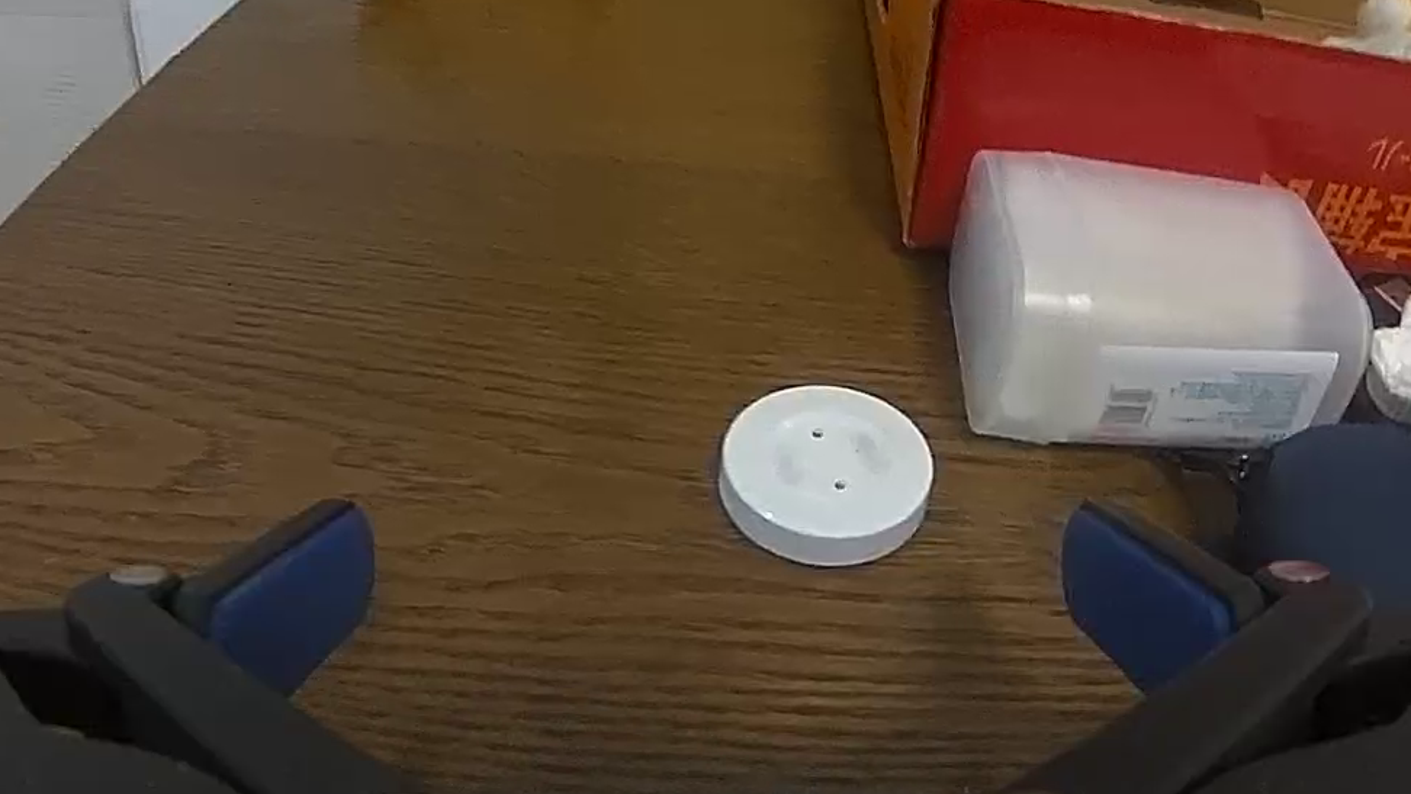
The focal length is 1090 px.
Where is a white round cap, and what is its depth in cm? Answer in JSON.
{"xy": [825, 471], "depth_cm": 20.1}
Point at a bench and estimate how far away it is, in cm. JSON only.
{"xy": [437, 217], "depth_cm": 28.3}
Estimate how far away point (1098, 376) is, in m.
0.199
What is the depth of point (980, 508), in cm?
20.6
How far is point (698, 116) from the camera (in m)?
0.335
